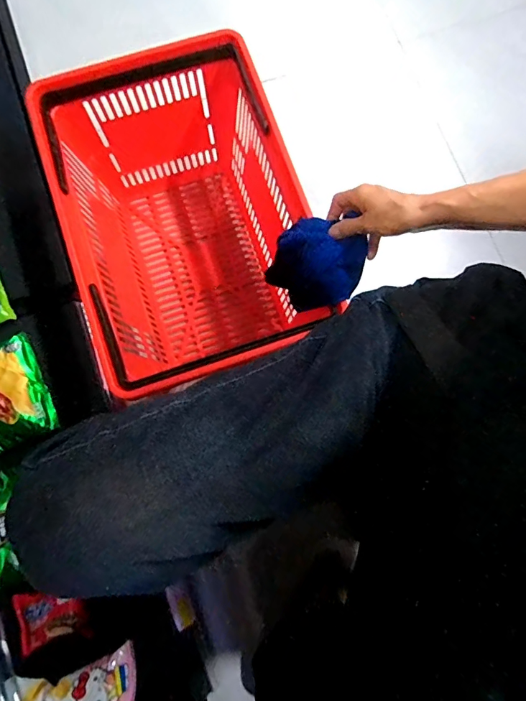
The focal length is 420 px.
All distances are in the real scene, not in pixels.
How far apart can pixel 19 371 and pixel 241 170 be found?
0.53m

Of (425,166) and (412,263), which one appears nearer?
(412,263)

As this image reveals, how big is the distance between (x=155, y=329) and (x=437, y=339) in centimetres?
49.4

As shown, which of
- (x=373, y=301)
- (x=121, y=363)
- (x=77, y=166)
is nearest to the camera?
(x=373, y=301)

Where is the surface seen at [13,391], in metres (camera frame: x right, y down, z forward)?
(-0.406, 0.066, 0.676)

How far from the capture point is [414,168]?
1339 millimetres

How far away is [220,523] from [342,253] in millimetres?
377

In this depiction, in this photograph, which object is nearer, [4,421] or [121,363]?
[121,363]

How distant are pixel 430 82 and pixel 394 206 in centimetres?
94.1

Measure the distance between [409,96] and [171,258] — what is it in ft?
2.94

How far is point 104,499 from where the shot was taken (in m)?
0.30

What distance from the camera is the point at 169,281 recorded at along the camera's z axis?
32.58 inches

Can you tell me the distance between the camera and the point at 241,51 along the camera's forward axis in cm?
62.1

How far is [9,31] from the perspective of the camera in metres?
0.84

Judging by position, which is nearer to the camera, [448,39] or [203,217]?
[203,217]

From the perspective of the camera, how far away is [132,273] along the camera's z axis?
2.535 feet

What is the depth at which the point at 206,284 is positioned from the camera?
0.83 meters

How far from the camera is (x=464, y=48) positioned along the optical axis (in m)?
1.09

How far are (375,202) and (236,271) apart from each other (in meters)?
0.38

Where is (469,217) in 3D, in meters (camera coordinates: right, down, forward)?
(0.226, -0.146, 0.455)

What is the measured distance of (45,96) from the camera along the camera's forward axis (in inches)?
24.00

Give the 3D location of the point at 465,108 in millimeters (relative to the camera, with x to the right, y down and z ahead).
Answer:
(575, -687, 1180)

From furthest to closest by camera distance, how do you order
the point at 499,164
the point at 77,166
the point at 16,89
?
the point at 499,164, the point at 16,89, the point at 77,166
